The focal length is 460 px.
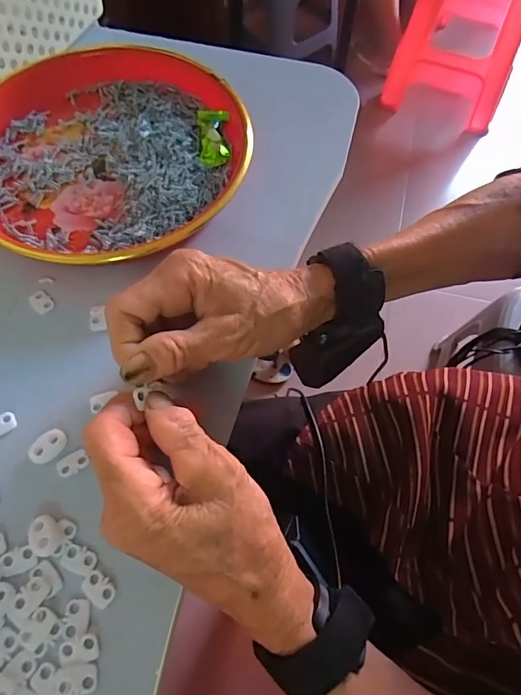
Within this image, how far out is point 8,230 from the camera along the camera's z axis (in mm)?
333

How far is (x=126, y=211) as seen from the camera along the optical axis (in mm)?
341

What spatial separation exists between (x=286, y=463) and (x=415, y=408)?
123 millimetres

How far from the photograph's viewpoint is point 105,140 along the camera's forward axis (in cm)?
37.4

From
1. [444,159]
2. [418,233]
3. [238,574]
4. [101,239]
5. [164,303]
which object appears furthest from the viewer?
[444,159]

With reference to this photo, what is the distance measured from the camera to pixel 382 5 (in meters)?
1.449

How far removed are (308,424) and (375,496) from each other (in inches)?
3.29

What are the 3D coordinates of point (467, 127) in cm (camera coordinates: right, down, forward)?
(65.6, -69.7, 147.4)

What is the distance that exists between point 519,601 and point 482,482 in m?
0.123

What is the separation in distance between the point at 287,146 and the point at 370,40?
1321 mm

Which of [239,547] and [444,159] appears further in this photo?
[444,159]

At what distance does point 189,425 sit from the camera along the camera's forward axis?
0.218 metres

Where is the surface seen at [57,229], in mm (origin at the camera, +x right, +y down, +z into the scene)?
(-150, -86, 338)

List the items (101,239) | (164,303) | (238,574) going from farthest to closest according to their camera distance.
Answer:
(101,239), (164,303), (238,574)

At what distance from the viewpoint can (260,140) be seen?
545 mm

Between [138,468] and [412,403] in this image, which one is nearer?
[138,468]

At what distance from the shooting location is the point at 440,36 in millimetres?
1892

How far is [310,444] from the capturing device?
406 millimetres

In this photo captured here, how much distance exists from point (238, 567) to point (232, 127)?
322 mm

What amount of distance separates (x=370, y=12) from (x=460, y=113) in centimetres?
43.1

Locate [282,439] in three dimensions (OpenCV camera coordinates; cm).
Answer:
(1.9, 8.4, 41.4)

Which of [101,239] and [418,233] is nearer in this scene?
[418,233]

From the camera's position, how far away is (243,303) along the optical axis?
0.798 feet
